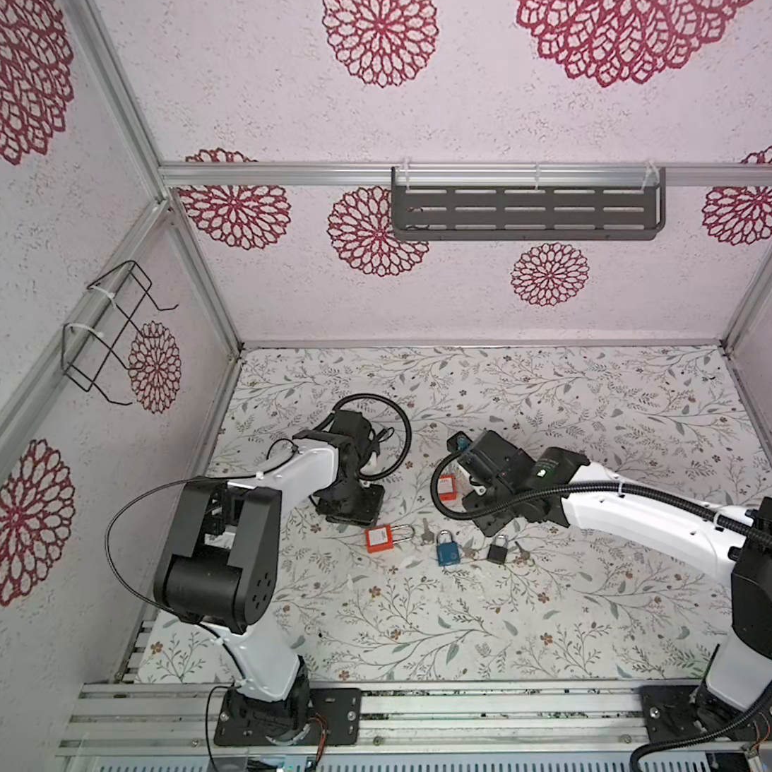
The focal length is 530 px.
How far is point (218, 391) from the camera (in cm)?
121.3
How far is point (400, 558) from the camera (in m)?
0.915
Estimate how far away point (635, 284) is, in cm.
116.8
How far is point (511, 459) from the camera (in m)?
0.652
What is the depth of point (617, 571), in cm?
90.2
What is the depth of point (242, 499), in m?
0.527
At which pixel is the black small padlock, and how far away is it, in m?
(499, 555), 0.915 m
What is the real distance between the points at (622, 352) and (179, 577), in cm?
101.4
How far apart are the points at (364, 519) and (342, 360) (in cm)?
48.1
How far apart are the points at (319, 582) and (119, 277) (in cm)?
58.1
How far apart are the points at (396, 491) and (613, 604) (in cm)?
42.7
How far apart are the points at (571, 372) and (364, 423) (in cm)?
54.8
